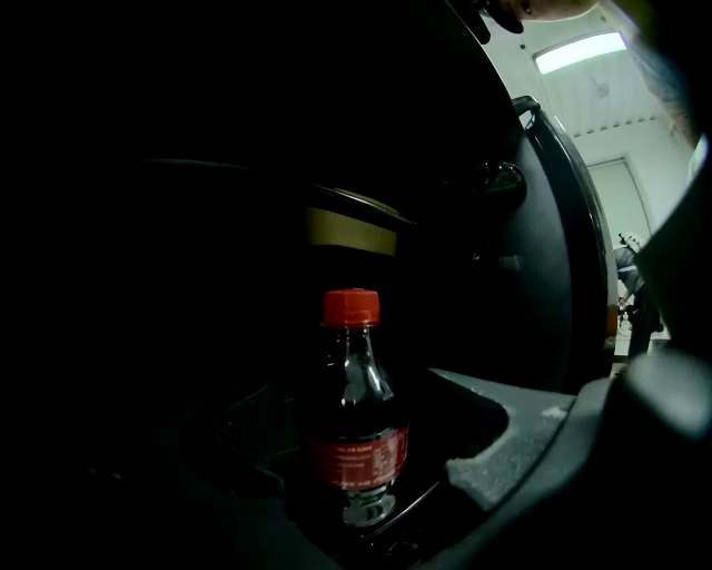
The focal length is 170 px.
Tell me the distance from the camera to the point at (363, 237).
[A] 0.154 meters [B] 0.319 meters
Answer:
A
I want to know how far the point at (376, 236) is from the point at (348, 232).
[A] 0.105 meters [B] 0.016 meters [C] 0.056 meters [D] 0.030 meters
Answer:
D
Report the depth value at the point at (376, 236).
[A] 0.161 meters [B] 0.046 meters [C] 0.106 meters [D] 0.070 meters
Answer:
A
